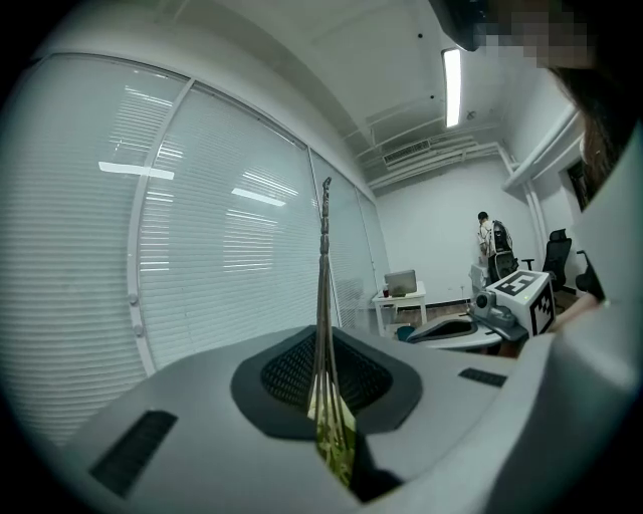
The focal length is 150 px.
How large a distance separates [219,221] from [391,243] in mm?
3262

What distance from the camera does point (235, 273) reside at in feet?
1.944

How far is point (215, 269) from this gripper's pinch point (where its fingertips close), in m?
0.599

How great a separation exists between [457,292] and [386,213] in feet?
7.653

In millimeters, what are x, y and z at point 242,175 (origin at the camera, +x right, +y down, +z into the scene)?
(-419, -414, 688)

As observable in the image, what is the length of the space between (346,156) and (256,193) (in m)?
2.106

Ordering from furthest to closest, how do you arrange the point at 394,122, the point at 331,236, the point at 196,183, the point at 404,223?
1. the point at 404,223
2. the point at 394,122
3. the point at 331,236
4. the point at 196,183

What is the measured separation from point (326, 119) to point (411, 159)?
1.772 m

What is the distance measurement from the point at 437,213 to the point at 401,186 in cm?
102.0

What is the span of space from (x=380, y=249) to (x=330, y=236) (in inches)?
67.31

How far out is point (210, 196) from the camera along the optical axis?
0.541 metres

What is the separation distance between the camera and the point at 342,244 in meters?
1.425

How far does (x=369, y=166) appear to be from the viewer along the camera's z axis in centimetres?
310.4

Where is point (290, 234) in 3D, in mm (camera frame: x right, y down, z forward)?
(-194, -119, 907)

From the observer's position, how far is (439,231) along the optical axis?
2.697 meters

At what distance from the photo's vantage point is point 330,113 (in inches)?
75.42

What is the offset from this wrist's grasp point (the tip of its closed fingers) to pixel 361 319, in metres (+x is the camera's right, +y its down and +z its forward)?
(0.386, 0.623, 1.339)

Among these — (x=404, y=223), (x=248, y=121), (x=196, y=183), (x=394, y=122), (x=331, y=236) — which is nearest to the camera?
(x=196, y=183)

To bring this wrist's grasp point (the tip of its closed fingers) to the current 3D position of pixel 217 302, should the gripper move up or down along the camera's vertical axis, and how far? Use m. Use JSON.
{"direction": "down", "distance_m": 0.137}

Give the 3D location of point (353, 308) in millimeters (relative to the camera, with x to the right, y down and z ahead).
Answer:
(285, 515, 1353)

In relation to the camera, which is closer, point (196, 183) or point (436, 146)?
point (196, 183)

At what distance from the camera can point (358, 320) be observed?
1388 mm

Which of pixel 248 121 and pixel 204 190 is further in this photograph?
pixel 248 121

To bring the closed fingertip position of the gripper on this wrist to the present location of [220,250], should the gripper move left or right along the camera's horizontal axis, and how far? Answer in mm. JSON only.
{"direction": "left", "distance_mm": 428}

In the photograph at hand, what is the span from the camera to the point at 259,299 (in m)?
0.660

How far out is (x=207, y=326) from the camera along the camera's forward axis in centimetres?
45.0

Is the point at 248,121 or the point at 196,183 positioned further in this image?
the point at 248,121
